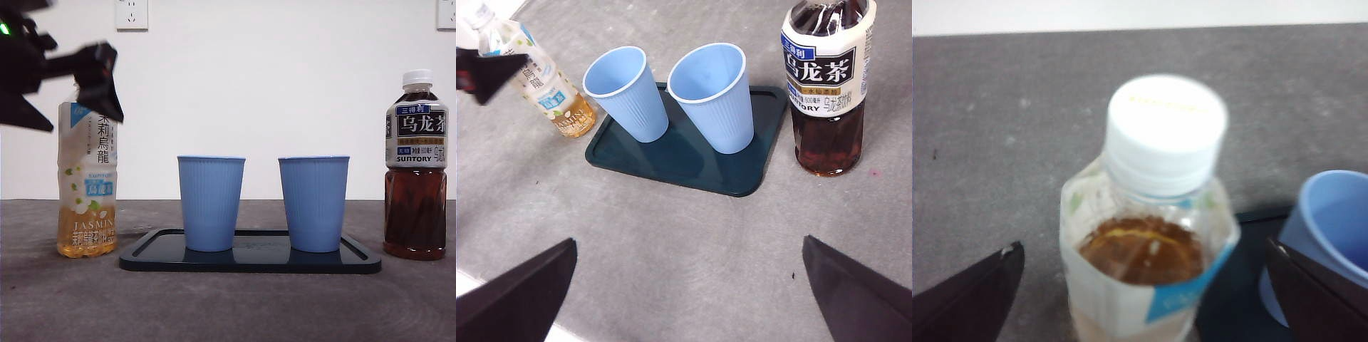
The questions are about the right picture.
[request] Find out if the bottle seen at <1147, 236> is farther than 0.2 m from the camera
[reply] Nope.
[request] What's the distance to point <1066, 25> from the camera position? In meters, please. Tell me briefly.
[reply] The camera is 0.577 m from point <1066, 25>.
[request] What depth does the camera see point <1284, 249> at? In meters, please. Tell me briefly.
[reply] 0.108 m.
